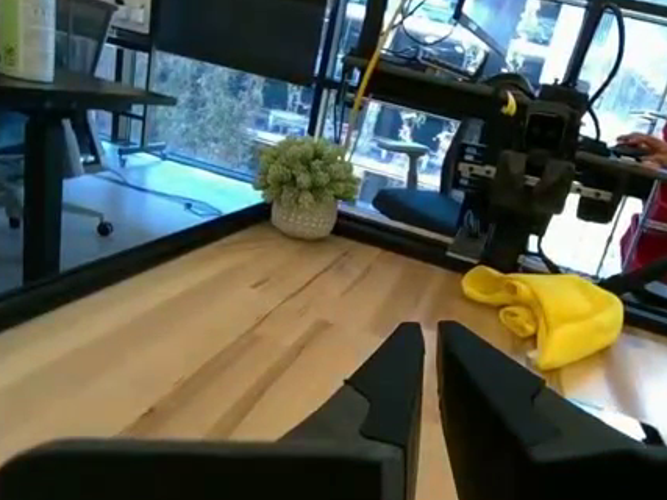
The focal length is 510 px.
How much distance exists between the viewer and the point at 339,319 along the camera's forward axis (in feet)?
1.81

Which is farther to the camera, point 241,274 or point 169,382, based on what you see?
point 241,274

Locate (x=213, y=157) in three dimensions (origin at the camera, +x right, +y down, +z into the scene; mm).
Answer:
(-928, -723, 4073)

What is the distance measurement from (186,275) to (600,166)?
1.779 feet

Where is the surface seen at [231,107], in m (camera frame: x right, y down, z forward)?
(-0.748, -1.065, 3.887)

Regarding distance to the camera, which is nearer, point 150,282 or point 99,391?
point 99,391

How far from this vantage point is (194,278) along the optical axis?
590 mm

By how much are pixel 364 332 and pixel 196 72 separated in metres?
3.83

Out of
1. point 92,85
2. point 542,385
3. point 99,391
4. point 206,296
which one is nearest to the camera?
point 542,385

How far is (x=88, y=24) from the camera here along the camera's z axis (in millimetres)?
1732

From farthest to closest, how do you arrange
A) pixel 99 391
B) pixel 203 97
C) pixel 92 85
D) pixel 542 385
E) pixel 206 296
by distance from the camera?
pixel 203 97 → pixel 92 85 → pixel 206 296 → pixel 99 391 → pixel 542 385

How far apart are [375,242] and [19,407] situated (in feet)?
1.79

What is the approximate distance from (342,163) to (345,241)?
132 millimetres

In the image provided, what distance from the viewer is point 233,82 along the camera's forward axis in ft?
12.56

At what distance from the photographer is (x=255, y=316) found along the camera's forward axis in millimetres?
531

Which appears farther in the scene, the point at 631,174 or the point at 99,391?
the point at 631,174

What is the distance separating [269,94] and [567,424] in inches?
153.05

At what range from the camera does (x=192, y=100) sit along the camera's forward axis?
400.6cm

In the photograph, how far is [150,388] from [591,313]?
0.49m

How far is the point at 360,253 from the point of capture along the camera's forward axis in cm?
76.3

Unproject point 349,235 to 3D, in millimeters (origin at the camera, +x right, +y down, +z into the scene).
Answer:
(27, -24, 836)

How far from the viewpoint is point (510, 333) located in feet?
1.93

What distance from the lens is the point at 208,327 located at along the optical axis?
1.631 ft
